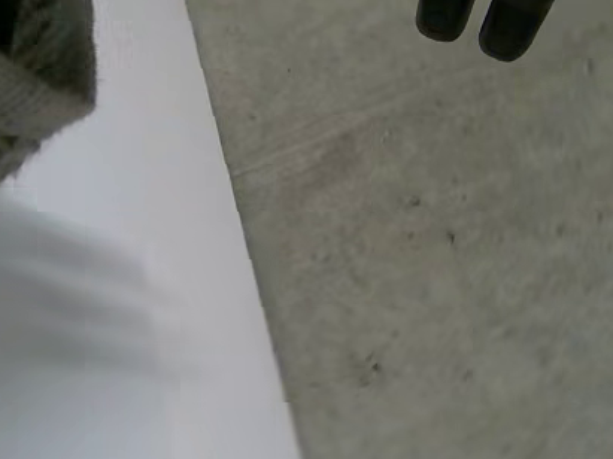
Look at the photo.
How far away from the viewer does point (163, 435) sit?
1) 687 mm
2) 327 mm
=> 2
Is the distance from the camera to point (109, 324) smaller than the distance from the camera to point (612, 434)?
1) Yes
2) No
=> 1
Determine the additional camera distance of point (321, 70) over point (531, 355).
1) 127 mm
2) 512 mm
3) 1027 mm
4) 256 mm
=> 1
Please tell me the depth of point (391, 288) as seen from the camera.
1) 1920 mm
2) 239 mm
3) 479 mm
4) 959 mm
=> 3
